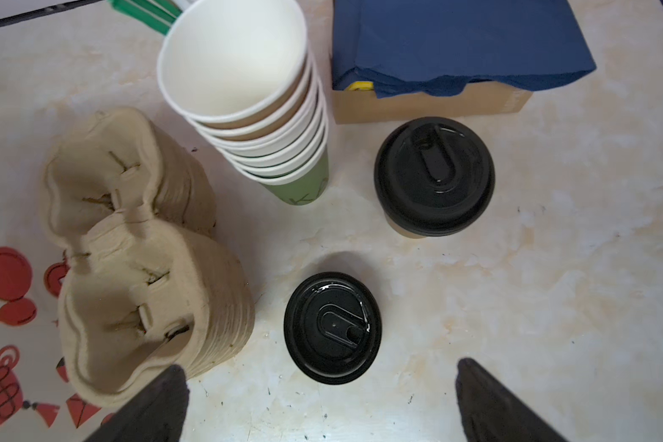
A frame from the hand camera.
Which side, left or right, should the arm veer to avoid clipping the box at column 431, row 106?
A) right
B) left
B)
To push the box at column 431, row 106 aside, should the gripper travel along the right or left part of the frame?
A) left
B) right
B)
